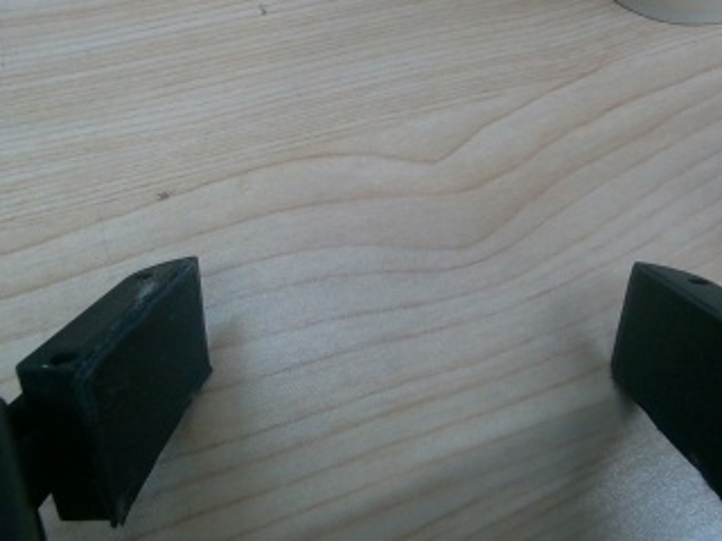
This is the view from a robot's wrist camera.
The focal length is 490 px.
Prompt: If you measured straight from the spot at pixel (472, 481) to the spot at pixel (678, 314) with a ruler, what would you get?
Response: 47 mm.

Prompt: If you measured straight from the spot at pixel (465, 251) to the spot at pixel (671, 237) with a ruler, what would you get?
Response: 49 mm.

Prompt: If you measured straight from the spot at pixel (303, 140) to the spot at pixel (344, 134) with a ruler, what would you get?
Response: 11 mm.

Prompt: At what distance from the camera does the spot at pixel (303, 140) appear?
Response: 127 mm.

